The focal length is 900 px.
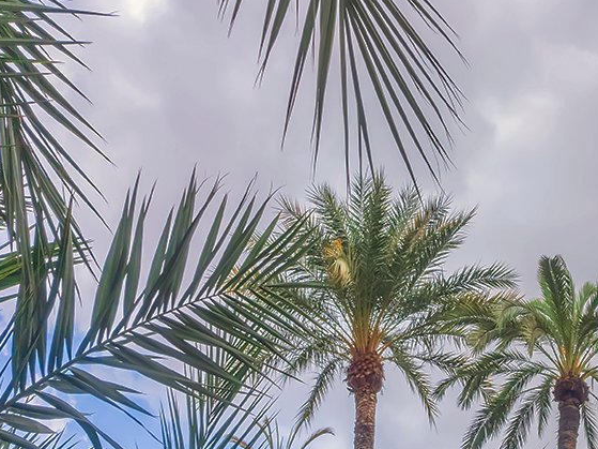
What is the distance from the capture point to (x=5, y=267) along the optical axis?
2.53 metres

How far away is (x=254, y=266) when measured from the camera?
7.76ft

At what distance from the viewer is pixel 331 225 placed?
1407 centimetres

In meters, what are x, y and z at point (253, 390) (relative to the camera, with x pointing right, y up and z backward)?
(-0.11, -0.45, -2.45)

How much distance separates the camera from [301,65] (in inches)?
63.9

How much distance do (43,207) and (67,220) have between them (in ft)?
1.06

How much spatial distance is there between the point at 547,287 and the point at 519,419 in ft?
9.02

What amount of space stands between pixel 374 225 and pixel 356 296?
1.21 metres

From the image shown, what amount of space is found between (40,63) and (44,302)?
629mm

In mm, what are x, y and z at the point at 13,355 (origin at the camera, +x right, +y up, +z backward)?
(-549, -262, -1899)

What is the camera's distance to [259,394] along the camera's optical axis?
2.49 metres

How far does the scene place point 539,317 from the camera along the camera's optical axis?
15390 mm

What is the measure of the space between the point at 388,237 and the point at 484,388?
14.3 ft

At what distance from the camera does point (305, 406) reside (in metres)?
15.7

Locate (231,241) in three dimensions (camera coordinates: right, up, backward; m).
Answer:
(-0.15, -0.04, -2.26)

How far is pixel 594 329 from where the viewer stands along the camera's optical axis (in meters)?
15.4

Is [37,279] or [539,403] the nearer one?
[37,279]

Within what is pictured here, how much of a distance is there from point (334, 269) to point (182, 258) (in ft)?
37.8

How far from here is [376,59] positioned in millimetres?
1686
